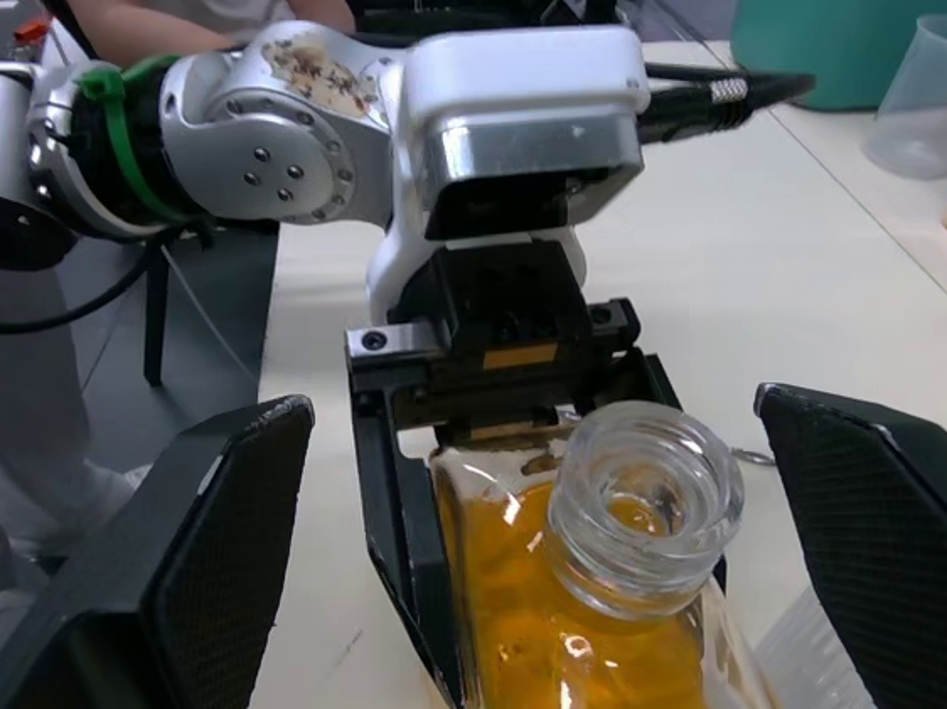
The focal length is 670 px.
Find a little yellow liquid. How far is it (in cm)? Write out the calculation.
Location: (587, 691)
Endpoints: (478, 667), (693, 616)
Apparent size = sqrt((693 - 478)**2 + (667 - 616)**2) = 221 px
Physical size ~ 3.7 cm
Distance = focal length * physical size / apparent size = 670 * 3.7 / 221 = 11.2 cm
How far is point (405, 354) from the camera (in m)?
0.156
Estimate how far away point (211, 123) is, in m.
0.211
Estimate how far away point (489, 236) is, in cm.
15.0
